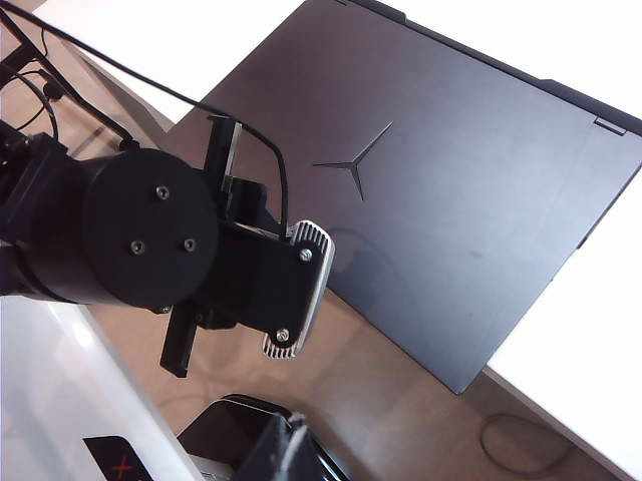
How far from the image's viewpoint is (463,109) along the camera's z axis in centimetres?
39.1

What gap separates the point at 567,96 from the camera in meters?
0.38

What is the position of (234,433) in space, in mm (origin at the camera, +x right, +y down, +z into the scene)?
(-190, 400, 941)

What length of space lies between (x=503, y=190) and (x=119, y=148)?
140.1 centimetres

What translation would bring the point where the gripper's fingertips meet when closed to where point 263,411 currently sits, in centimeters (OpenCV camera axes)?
(-12.8, 33.6, 89.3)

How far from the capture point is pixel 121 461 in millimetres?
342

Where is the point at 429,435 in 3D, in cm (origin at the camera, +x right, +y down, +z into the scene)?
(22.1, 42.1, 98.1)

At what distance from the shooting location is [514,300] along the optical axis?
0.32 m

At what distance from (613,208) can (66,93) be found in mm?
1593

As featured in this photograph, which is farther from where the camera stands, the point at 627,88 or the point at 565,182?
the point at 627,88

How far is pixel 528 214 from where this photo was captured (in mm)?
342

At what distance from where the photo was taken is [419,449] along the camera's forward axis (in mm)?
974

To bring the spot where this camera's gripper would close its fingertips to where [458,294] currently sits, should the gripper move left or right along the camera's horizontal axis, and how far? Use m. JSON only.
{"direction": "right", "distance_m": 0.104}

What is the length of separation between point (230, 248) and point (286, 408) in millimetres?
893

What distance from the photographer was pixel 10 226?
0.542 feet

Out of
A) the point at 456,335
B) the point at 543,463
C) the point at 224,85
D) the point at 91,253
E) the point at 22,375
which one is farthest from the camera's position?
the point at 543,463

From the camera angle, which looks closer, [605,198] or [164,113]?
[605,198]

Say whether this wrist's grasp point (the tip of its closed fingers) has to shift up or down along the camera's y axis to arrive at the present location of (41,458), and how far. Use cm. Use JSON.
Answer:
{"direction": "down", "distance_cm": 13.3}

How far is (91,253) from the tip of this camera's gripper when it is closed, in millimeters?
99

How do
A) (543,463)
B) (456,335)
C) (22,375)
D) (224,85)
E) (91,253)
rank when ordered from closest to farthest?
(91,253)
(456,335)
(22,375)
(224,85)
(543,463)

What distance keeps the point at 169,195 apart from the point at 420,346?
0.21 m

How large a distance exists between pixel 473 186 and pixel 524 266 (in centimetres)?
7.3

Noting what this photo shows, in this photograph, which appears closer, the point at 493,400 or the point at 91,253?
the point at 91,253

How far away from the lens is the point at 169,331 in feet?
0.96

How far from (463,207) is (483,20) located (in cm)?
23.1

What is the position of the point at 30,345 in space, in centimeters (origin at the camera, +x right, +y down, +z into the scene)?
(-25.7, 9.2, 39.8)

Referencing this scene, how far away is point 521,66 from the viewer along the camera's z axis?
1.410ft
